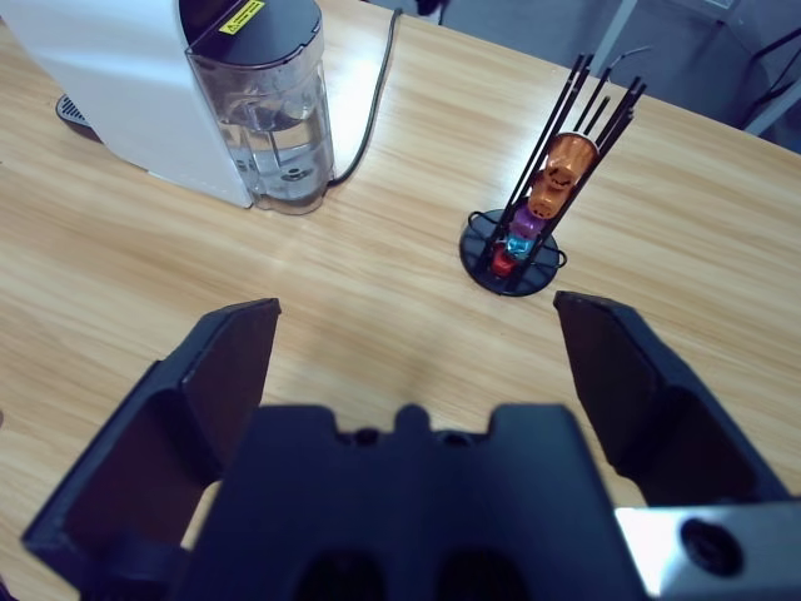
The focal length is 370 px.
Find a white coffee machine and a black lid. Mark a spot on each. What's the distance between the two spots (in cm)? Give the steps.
White coffee machine: pixel (202, 93), depth ≈ 28.2 cm
Black lid: pixel (282, 25), depth ≈ 27.1 cm
Offset across the image ≈ 7.8 cm
Depth offset = 28.2 − 27.1 = 1.1 cm
Distance = √(offset across the image² + depth offset²) = √(7.8² + 1.1²) = 7.9 cm
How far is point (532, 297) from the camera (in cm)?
40.0
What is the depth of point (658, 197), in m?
0.474
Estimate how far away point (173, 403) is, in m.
0.071
